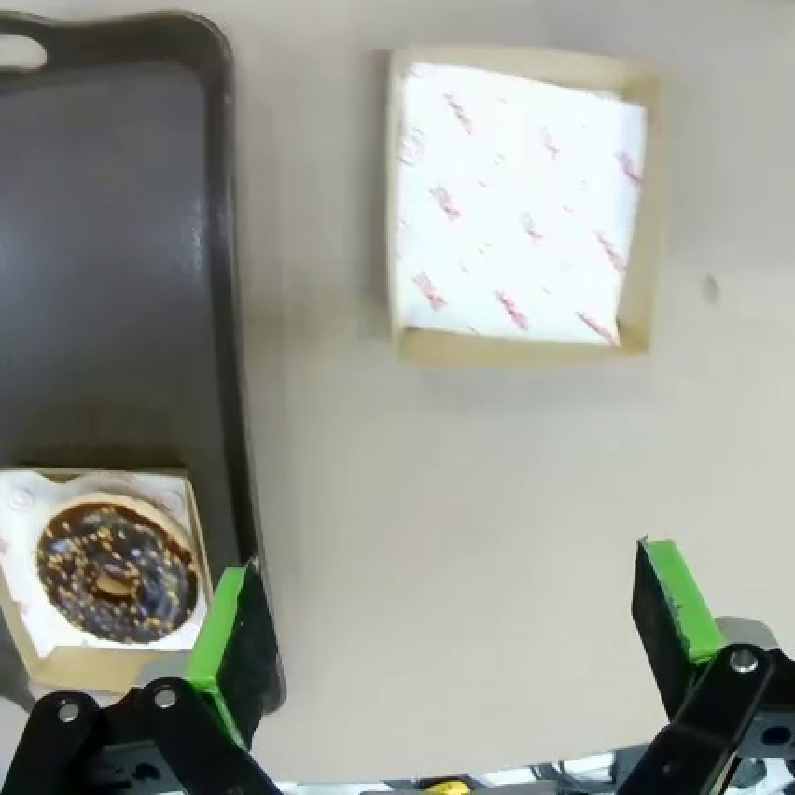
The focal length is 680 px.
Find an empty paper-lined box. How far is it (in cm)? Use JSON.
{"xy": [519, 204], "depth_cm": 33.2}
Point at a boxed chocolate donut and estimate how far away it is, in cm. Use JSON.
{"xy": [116, 564], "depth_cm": 30.3}
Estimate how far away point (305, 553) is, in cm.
36.3
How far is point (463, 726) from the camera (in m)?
0.420
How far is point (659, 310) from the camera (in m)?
0.361
